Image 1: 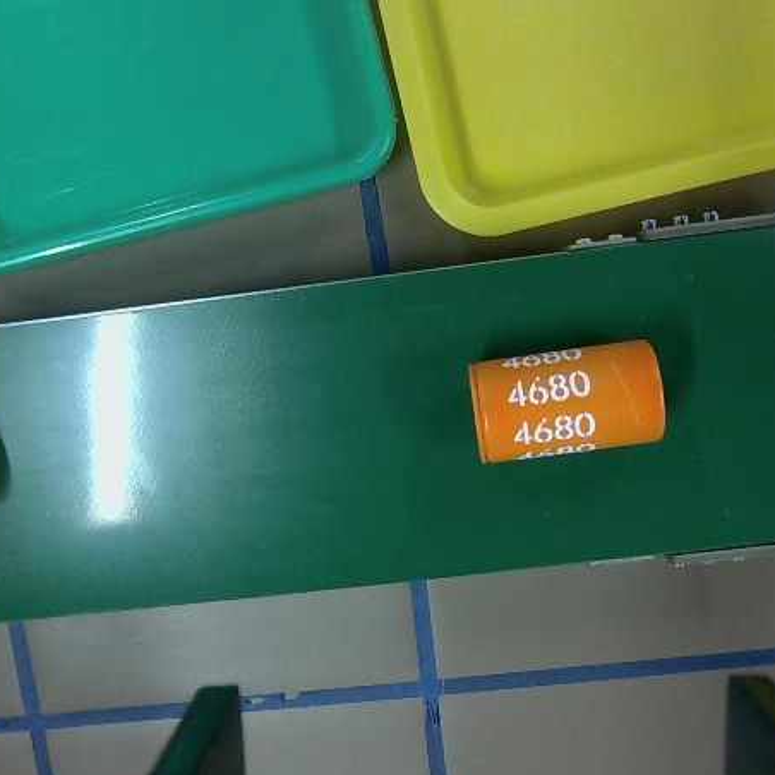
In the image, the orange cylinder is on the right.
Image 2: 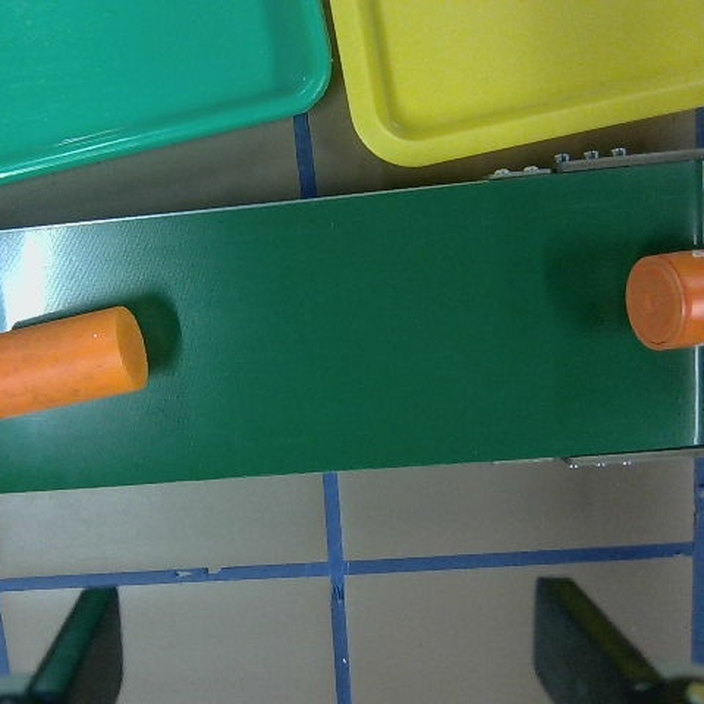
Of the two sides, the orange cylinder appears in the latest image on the left.
